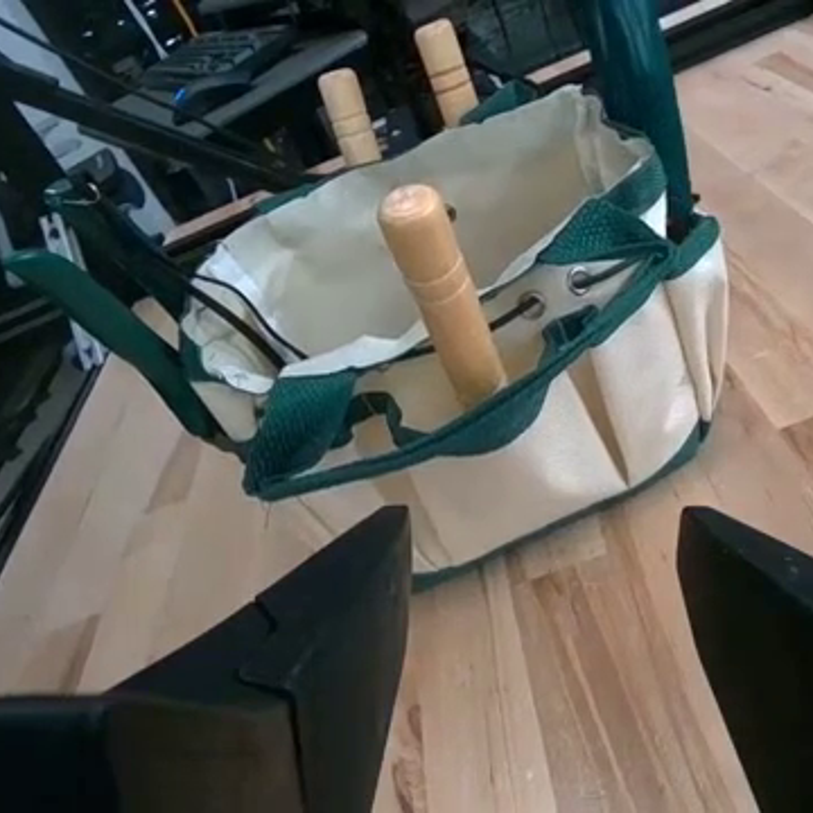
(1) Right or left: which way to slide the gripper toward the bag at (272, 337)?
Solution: The lateral correction needed for the bag at (272, 337) is to the left.
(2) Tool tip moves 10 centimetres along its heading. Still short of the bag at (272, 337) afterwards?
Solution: yes
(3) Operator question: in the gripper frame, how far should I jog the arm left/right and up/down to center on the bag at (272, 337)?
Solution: To line the gripper up with the bag at (272, 337) in its own frame, it should move 10.2 centimetres left and 2.4 centimetres down.
